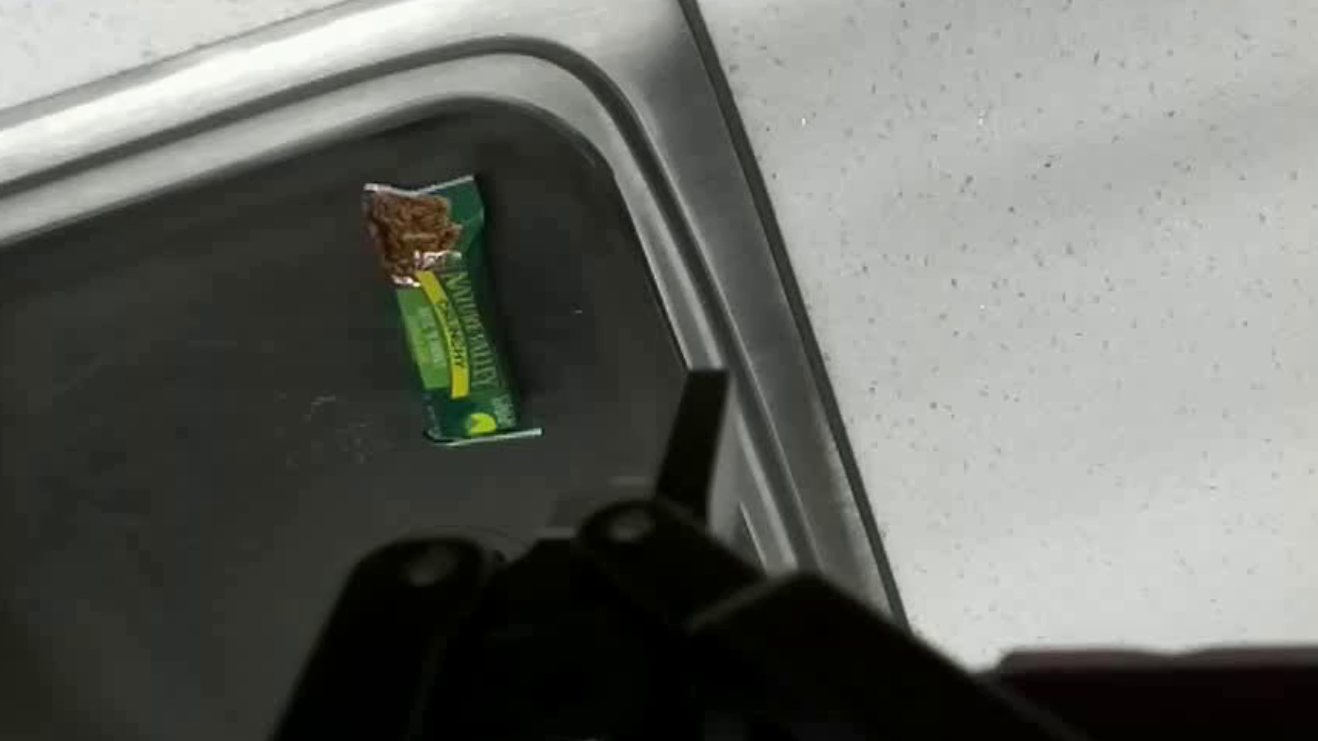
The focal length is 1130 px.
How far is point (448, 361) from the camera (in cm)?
54.4
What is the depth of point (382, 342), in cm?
54.6
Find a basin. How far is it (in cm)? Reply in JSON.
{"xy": [134, 450], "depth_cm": 54.5}
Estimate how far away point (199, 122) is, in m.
0.368
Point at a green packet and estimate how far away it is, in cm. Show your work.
Position in the image: (428, 219)
Endpoints: (419, 189), (478, 439)
Apparent size = √((478 − 419)² + (439 − 189)²) = 257 px
True size ≈ 13.0 cm
Distance from the camera = focal length × true size / apparent size = 1130 × 13.0 / 257 = 57.2 cm
